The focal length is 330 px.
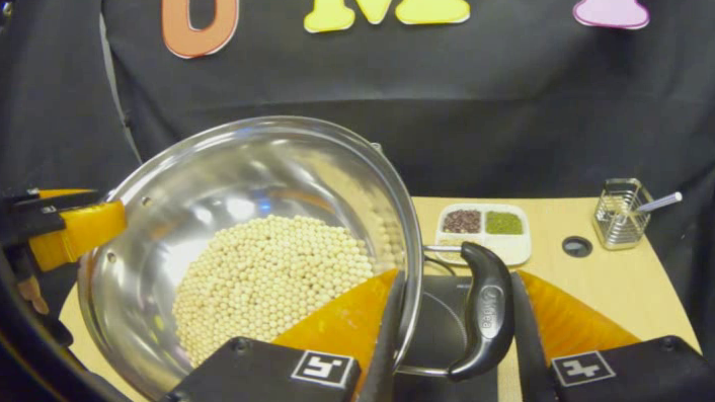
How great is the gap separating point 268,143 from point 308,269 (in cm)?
11.7

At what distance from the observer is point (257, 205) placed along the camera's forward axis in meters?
0.274

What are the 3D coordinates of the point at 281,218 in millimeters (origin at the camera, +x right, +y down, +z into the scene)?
(-64, 18, 264)

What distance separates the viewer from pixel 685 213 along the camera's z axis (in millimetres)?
554

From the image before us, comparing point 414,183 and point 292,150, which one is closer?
point 292,150

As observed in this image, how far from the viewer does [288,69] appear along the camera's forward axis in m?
0.690

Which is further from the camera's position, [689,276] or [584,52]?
[689,276]

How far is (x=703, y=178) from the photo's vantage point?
0.476 m

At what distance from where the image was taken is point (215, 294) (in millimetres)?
222

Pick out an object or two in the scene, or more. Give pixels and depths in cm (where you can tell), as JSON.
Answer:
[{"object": "round table grommet", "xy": [578, 245], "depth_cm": 44.4}, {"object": "wire holder", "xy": [621, 215]}]

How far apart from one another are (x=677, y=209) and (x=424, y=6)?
89.6 cm

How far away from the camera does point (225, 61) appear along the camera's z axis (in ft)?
2.309

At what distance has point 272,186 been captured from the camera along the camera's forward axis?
0.884 feet

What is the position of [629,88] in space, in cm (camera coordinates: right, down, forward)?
(55.8, -25.3, 45.8)

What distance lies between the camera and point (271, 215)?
26.9 cm

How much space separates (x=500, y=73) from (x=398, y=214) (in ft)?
1.831

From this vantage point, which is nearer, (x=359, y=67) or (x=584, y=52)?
(x=584, y=52)

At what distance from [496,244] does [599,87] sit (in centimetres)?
43.5
